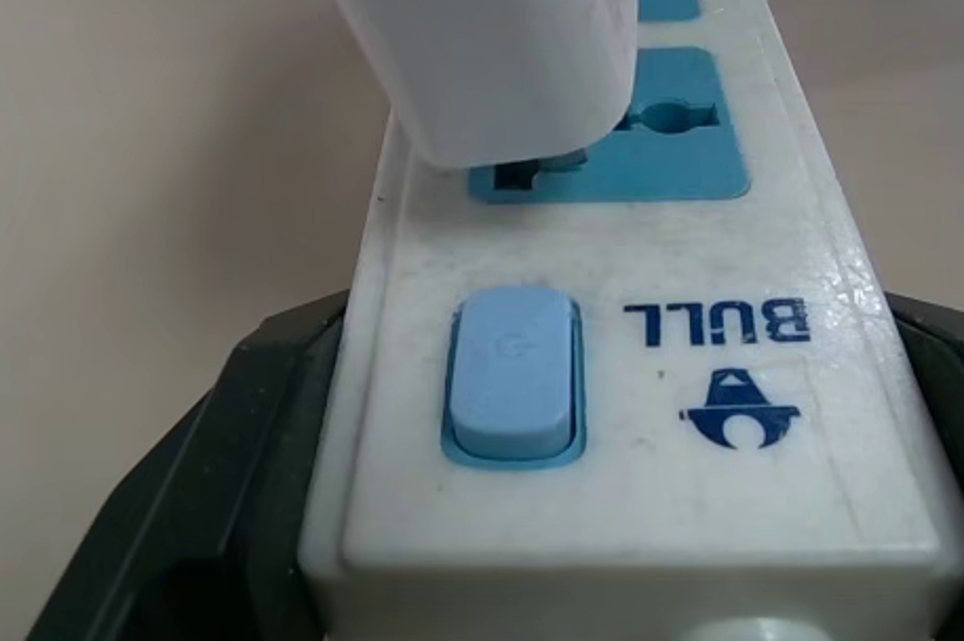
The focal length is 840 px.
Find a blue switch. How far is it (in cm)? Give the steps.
Position in the image: (513, 386)
Edge pixels: (450, 377), (579, 377)
Span in pixels = 579 - 450 = 129 px
Real span ≈ 1.1 cm
Depth = focal length × real span / span in pixels = 840 × 1.1 / 129 = 7.2 cm
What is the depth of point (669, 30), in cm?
12.3
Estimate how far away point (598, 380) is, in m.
0.077
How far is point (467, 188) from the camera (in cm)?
9.7
